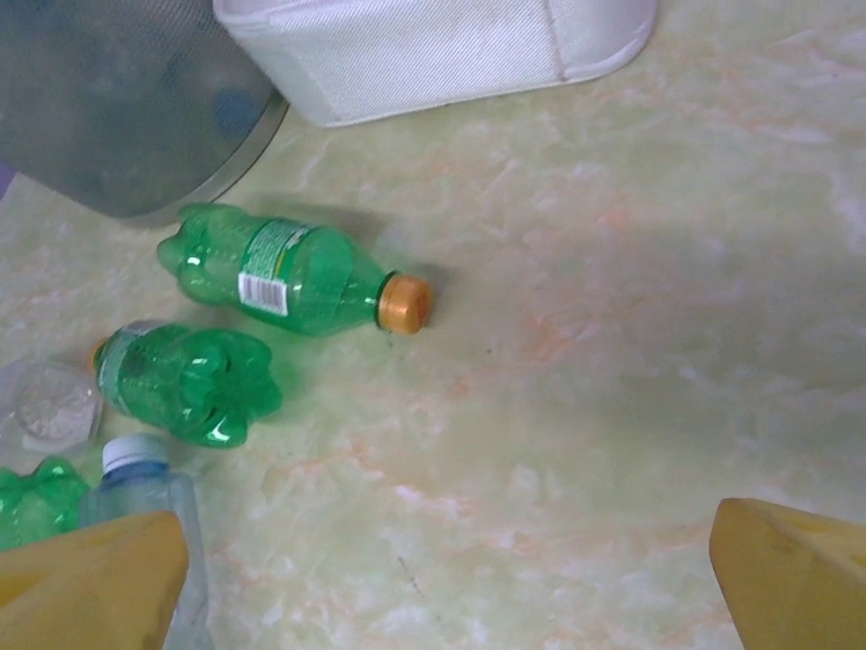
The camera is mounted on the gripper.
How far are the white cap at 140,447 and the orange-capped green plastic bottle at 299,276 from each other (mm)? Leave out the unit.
136
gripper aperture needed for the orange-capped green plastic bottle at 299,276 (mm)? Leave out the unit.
56
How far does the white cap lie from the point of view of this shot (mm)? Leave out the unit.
292
